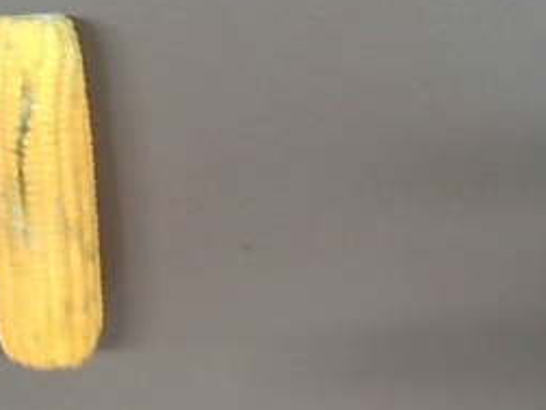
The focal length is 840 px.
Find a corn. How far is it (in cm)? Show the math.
Location: (40, 194)
Edges: (29, 16), (51, 369)
Size in the image = √((51 − 29)² + (369 − 16)²) = 354 px
True size ≈ 15.2 cm
Depth = focal length × true size / size in the image = 840 × 15.2 / 354 = 36.1 cm
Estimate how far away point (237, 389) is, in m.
0.437
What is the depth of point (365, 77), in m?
0.380
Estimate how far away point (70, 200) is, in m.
0.357
